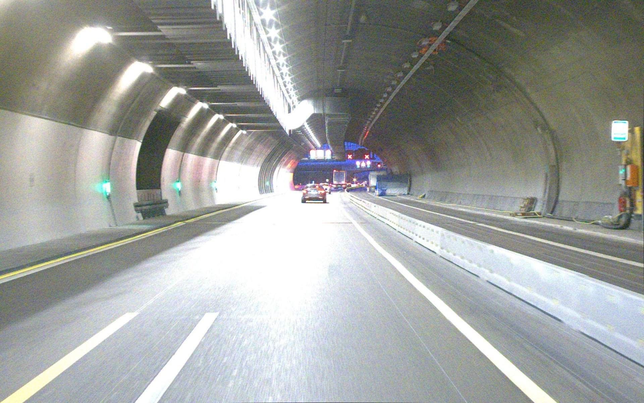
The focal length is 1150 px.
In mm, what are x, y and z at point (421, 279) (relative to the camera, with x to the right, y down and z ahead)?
(1603, 1285, 18194)

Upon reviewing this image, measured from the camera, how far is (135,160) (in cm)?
4114

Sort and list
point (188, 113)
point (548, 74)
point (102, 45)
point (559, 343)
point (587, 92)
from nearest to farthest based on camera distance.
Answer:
point (559, 343) < point (102, 45) < point (587, 92) < point (548, 74) < point (188, 113)

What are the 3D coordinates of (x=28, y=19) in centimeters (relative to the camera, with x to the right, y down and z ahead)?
(-555, -336, 2191)

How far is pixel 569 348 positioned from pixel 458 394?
8.81 ft

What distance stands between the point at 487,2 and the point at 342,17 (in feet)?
33.3

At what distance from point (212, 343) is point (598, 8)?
900 inches

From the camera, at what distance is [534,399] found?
318 inches

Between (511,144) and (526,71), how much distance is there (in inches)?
601

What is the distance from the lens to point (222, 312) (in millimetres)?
13344

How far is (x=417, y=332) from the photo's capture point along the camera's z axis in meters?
11.6

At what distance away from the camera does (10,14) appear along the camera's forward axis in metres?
20.6

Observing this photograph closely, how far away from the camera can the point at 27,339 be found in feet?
36.3

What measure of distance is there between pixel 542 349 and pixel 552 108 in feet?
121

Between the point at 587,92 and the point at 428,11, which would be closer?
the point at 587,92

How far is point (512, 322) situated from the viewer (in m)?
12.5

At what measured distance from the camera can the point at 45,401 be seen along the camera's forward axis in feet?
26.2

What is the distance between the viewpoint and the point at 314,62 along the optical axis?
204 ft

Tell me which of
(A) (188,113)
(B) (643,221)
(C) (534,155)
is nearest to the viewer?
(B) (643,221)

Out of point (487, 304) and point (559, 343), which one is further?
point (487, 304)

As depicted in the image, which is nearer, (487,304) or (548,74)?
(487,304)

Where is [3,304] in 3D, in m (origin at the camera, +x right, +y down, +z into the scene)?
(-3.94, 1.32, 14.31)

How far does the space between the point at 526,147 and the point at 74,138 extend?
98.7 feet
